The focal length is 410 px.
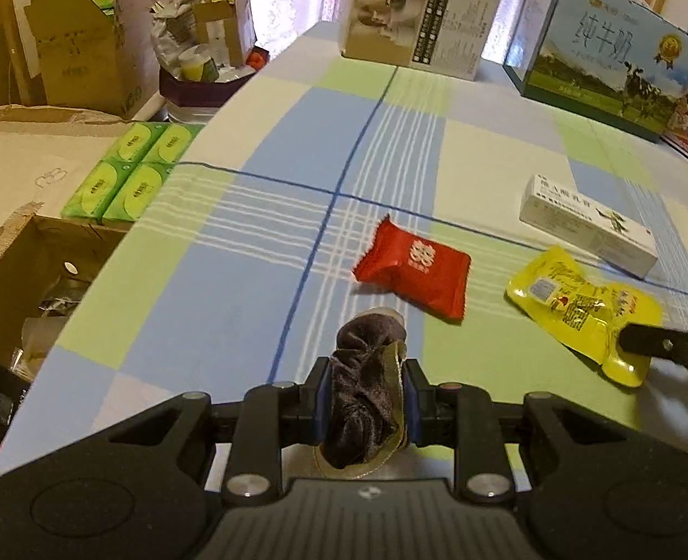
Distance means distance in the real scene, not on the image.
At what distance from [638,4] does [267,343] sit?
60.4 cm

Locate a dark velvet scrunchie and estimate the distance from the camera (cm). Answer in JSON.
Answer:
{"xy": [364, 386], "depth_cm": 14.4}

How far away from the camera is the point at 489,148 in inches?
14.65

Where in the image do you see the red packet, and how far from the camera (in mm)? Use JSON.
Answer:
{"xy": [413, 270], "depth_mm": 225}

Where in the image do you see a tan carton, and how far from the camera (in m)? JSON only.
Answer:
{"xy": [419, 28], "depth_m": 0.437}

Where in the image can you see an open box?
(12, 314)

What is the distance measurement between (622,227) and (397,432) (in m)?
0.271

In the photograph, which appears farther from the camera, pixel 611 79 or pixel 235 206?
pixel 611 79

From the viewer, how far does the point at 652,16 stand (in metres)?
0.353

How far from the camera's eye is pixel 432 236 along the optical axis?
278 millimetres

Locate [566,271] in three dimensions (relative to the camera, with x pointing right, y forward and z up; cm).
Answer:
(15.1, 25.1, 0.5)

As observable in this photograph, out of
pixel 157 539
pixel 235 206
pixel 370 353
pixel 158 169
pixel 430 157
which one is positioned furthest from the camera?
pixel 158 169

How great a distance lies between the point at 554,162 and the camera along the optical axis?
1.254 ft

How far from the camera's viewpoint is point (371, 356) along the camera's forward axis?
153mm

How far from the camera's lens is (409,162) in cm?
33.3

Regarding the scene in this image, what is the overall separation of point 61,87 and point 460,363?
111.9 cm

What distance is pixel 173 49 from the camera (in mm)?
825

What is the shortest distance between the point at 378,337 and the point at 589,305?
162 millimetres

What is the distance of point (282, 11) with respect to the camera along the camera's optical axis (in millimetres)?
1261

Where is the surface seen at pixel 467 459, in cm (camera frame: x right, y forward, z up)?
(2.2, 6.8, -3.3)

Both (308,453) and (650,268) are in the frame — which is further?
(650,268)

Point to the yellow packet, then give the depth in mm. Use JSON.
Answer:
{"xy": [584, 308], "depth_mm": 232}
